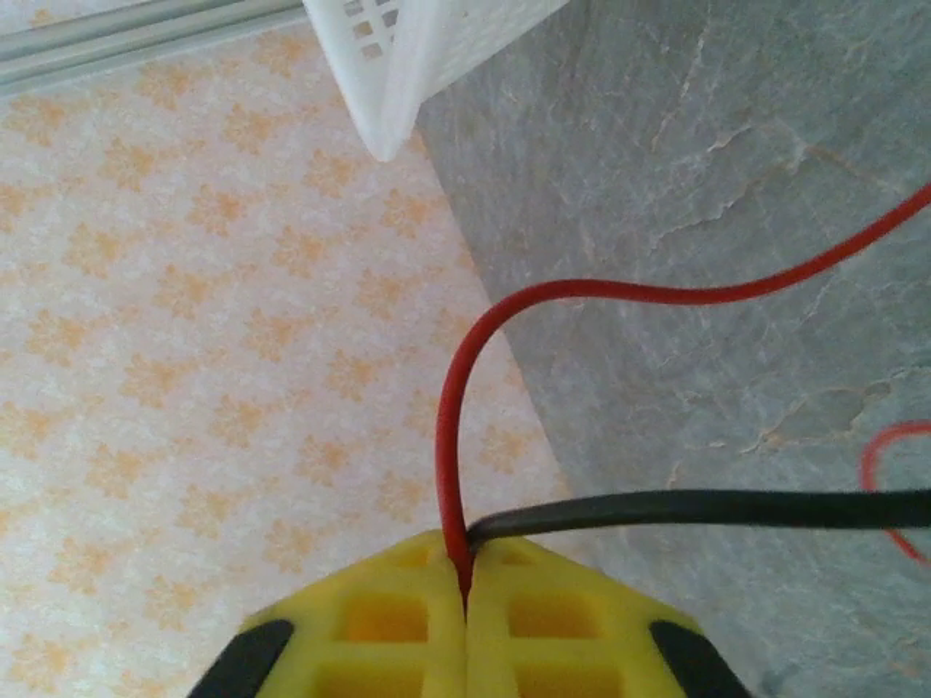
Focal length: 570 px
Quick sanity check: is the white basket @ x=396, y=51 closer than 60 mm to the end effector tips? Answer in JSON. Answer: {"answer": false}
